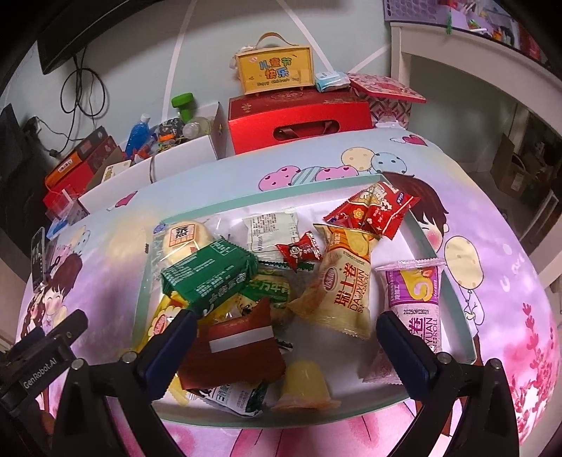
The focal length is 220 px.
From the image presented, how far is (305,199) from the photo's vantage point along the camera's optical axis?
9.98 inches

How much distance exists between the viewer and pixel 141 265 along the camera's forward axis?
0.244 m

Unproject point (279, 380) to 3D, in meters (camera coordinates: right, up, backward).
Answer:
(-0.004, -0.105, -0.149)

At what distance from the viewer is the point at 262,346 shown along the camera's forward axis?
0.123 m

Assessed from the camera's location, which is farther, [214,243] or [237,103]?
[237,103]

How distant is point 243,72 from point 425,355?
636 mm

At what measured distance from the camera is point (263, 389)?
0.458 feet

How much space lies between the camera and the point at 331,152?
1.071ft

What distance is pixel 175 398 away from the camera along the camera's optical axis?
14.4 centimetres

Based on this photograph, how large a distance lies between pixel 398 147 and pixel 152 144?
64.9cm

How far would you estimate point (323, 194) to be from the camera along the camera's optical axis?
0.252m

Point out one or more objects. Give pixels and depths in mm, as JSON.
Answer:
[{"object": "red carton", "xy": [299, 119], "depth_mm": 406}, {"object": "dozen snack packets", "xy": [210, 277], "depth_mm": 147}, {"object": "yellow gift box", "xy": [275, 69], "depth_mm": 427}]

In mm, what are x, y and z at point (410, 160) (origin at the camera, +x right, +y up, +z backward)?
(199, 140, -281)

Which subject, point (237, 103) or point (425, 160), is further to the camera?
point (237, 103)

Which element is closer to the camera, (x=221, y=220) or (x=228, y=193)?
(x=221, y=220)

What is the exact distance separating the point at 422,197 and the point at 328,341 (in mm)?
211

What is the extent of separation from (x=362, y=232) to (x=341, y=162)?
0.168 meters

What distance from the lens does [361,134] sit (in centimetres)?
35.1
